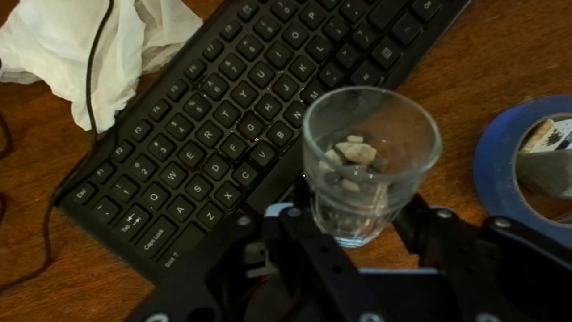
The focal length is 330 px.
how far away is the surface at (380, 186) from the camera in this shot 12.1 centimetres
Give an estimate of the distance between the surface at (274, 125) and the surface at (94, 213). 13.9 centimetres
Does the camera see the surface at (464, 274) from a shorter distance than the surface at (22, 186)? Yep
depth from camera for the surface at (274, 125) 23.5 centimetres
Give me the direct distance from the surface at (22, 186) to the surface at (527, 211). 36.9 centimetres
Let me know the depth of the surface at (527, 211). 22.8 centimetres
